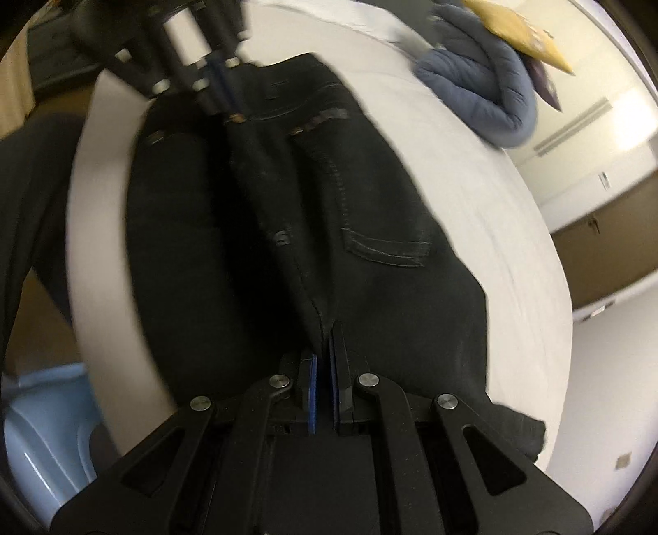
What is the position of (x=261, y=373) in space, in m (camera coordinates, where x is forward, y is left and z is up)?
(0.128, 0.034, -0.057)

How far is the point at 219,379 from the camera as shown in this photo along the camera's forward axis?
120mm

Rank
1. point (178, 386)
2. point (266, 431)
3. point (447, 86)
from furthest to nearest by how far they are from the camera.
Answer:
1. point (447, 86)
2. point (178, 386)
3. point (266, 431)

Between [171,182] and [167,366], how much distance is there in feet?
0.44

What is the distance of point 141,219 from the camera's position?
145 mm

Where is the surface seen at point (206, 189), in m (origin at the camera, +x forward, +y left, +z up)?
(0.169, 0.087, 0.059)

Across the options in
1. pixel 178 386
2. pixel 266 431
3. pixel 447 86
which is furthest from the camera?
pixel 447 86

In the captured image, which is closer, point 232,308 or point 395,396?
point 395,396

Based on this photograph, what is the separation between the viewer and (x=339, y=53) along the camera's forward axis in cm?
42.7

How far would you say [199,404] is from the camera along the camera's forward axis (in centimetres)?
6.9

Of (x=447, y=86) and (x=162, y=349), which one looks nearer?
(x=162, y=349)

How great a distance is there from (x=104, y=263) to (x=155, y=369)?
7.7 cm

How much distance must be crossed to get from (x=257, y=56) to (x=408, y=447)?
0.45 metres

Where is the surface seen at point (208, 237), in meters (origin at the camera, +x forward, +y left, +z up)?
(0.158, 0.077, 0.021)

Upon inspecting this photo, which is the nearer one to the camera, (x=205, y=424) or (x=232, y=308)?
(x=205, y=424)

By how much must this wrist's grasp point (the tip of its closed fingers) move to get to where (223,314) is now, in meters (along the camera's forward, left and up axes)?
(0.009, 0.059, 0.010)

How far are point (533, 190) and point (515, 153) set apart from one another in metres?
0.42

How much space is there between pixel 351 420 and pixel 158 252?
150 millimetres

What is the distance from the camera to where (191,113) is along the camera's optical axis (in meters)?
0.18

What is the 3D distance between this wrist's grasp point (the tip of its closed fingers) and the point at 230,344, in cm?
5.3

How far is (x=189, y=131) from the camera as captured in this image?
179 mm

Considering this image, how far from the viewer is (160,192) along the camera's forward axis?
0.512 feet

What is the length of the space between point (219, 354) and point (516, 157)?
2862mm

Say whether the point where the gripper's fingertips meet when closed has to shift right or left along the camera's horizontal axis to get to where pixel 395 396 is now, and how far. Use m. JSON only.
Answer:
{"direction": "right", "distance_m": 0.023}

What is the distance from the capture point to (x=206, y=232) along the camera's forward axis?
0.521ft

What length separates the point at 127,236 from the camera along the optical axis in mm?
138

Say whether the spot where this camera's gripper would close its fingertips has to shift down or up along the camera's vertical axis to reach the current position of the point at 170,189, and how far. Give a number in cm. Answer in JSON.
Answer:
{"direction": "up", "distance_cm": 9.6}
